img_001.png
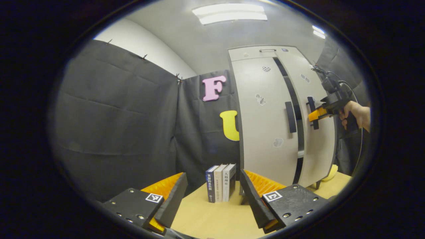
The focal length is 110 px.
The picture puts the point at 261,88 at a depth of 45.6 centimeters.
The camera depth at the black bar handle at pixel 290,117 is 35.6 centimeters.
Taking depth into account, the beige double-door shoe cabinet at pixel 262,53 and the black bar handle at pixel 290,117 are 48.1 centimeters apart.
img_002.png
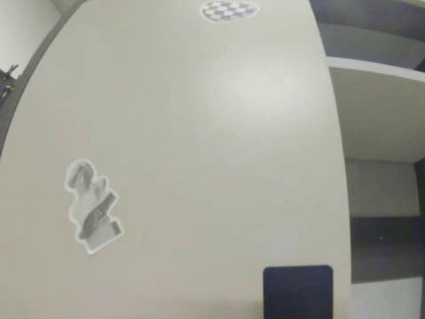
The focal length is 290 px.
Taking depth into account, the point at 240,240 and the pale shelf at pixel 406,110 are 27.9 centimeters apart.
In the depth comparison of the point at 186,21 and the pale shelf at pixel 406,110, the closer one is the point at 186,21.
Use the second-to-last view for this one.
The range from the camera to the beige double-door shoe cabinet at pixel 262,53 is 48.1 centimeters.
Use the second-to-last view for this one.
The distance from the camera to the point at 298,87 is 36.7 centimeters.
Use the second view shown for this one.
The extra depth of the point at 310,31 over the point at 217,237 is 5.6 centimeters.
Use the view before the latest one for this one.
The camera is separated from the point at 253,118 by 45.5 centimeters.
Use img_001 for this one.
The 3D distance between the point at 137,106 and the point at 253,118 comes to 84.2 centimeters.
